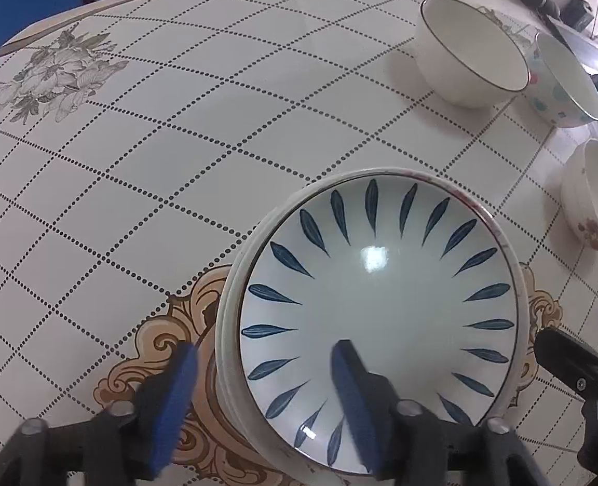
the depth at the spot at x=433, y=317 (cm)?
19.3 cm.

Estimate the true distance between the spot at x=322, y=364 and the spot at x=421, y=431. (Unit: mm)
122 mm.

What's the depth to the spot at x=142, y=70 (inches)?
9.1 in.

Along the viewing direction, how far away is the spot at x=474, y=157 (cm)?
24.3 cm.

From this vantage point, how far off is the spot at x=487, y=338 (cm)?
18.3 cm.

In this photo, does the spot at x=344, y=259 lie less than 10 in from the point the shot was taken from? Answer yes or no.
Yes.

